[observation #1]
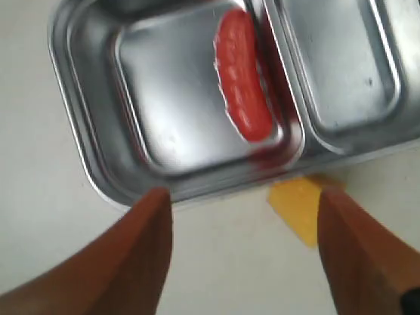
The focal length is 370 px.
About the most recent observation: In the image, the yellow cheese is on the right.
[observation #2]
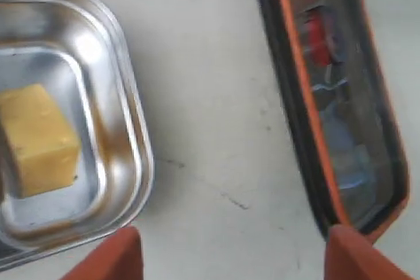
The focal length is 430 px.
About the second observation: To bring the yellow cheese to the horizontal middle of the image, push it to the right.
